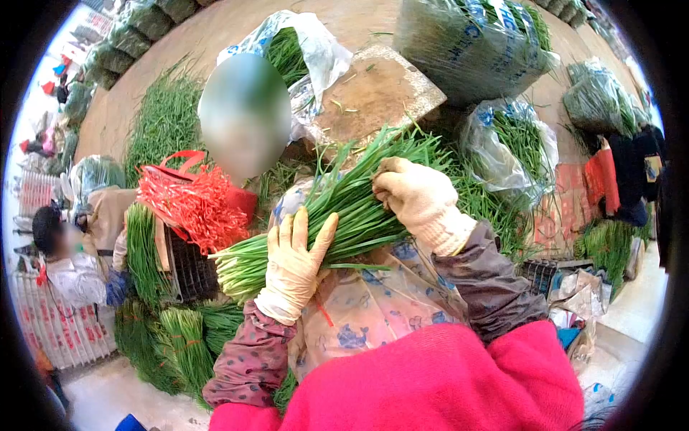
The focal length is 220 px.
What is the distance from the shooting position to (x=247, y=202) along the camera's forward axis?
812mm

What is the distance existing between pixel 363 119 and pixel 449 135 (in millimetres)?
413

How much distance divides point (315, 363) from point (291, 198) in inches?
11.96

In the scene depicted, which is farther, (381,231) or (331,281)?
(331,281)

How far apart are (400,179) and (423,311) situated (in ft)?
0.650

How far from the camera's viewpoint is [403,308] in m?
0.307

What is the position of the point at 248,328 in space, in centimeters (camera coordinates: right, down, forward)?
(-13.1, 16.1, 27.3)

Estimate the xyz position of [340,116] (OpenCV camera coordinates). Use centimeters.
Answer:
(0.8, -30.1, 60.5)

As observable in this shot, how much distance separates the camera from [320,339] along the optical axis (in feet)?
0.987

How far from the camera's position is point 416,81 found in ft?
1.905

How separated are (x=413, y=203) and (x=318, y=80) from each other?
0.546 metres

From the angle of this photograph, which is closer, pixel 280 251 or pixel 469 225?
pixel 469 225

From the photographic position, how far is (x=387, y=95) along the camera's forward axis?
1.953 ft

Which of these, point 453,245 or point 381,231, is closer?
point 453,245

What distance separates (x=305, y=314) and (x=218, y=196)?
346mm

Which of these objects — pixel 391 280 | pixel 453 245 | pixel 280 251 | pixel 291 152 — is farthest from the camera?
pixel 291 152

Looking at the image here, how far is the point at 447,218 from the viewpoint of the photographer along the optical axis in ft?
0.792

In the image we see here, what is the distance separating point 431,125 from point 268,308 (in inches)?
35.01

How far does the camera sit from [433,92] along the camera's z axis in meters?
0.575

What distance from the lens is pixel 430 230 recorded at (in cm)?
24.8

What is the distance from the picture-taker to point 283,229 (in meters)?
0.329

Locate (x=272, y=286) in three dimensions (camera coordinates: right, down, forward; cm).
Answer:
(-9.6, 10.1, 30.2)

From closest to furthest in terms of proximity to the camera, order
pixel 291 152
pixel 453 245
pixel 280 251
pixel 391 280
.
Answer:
pixel 453 245 → pixel 280 251 → pixel 391 280 → pixel 291 152
